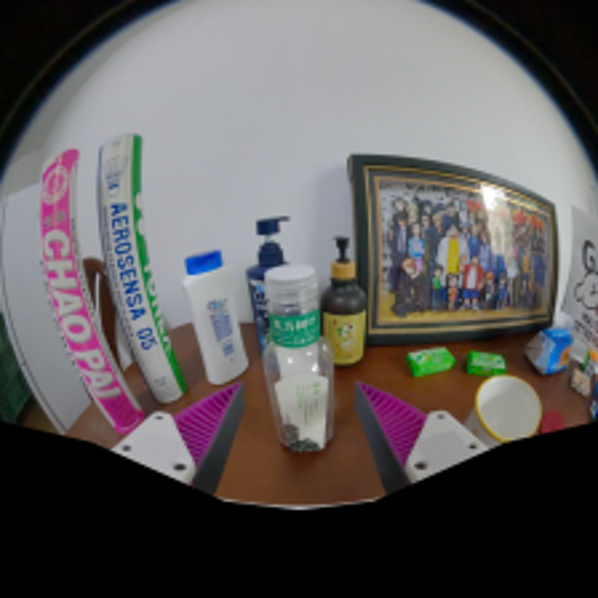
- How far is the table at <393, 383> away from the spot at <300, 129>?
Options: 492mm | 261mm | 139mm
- 492mm
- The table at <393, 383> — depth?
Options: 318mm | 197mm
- 318mm
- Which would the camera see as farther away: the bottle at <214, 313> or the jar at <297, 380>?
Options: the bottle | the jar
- the bottle
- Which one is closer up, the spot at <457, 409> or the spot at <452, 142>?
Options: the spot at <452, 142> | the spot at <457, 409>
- the spot at <457, 409>
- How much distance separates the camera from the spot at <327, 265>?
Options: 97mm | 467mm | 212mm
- 467mm
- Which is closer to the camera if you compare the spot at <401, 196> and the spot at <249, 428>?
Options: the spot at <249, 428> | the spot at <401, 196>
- the spot at <249, 428>
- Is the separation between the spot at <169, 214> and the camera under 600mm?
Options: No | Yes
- Yes
